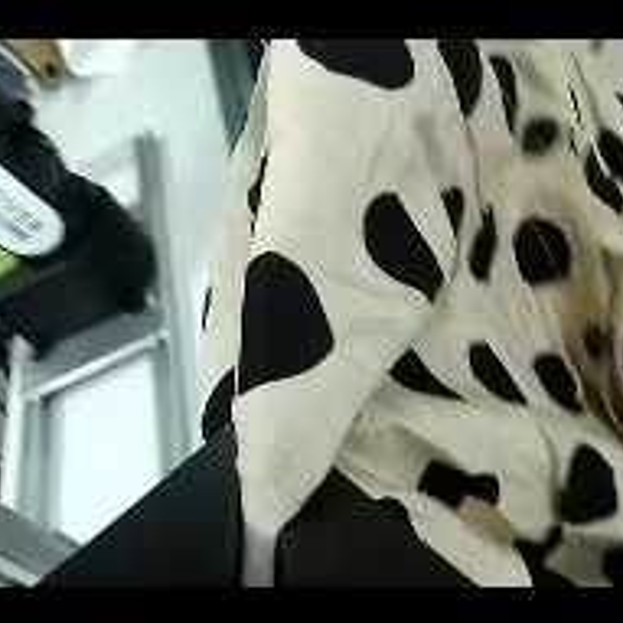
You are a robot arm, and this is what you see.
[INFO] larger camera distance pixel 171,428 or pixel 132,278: pixel 132,278
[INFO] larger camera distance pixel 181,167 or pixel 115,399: pixel 181,167
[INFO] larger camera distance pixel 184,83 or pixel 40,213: pixel 184,83
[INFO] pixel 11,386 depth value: 66 centimetres
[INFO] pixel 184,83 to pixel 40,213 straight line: 41 centimetres
